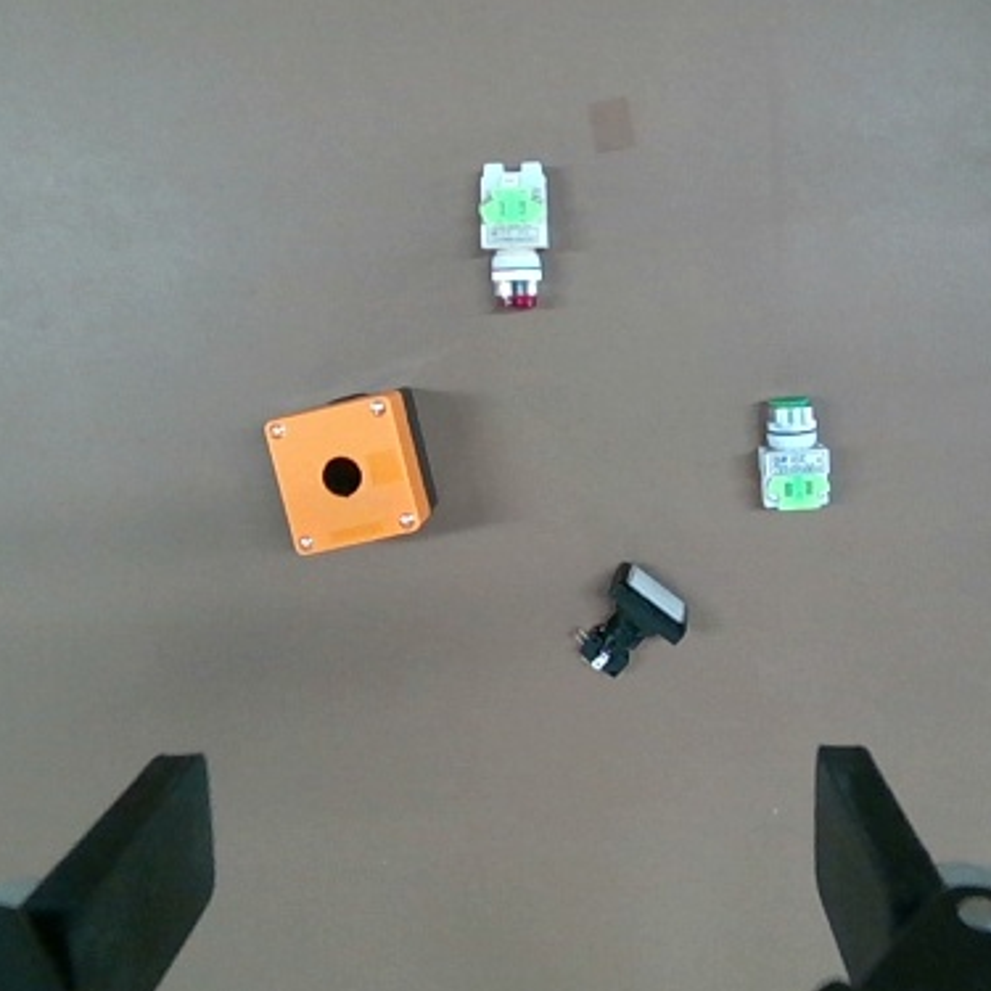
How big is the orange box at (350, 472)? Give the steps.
True size ≈ 8.1 cm
Edges: (281, 489), (425, 454)
Size in pixels = sqrt((425 - 281)^2 + (489 - 454)^2) = 148 px
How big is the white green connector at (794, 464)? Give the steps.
True size ≈ 6.5 cm
Edges: (794, 397), (794, 511)
Size in pixels = 511 - 397 = 114 px
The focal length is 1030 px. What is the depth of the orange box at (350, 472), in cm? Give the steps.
Depth = focal length * true size / size in pixels = 1030 * 8.1 / 148 = 56.4 cm
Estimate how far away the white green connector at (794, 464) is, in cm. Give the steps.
Depth = focal length * true size / size in pixels = 1030 * 6.5 / 114 = 58.7 cm
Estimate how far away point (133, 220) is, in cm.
60.9
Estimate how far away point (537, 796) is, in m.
0.635
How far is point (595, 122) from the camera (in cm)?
59.9
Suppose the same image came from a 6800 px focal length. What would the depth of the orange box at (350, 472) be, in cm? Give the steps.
Depth = focal length * true size / size in pixels = 6800 * 8.1 / 148 = 372.2 cm
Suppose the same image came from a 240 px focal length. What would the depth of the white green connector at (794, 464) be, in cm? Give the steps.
Depth = focal length * true size / size in pixels = 240 * 6.5 / 114 = 13.7 cm
